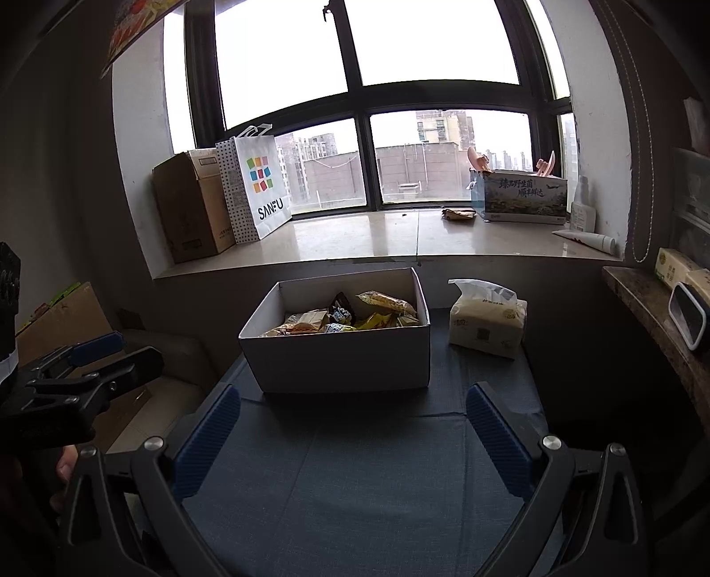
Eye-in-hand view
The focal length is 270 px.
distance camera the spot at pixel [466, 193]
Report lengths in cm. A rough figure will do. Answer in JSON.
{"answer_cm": 97}
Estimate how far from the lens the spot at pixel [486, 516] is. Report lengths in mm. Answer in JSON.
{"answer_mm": 212}
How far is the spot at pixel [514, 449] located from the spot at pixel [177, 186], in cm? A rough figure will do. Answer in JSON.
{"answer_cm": 106}
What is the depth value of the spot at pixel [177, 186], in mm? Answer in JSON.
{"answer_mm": 748}
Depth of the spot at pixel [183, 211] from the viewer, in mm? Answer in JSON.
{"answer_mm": 799}
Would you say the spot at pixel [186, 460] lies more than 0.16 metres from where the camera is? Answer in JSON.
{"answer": false}
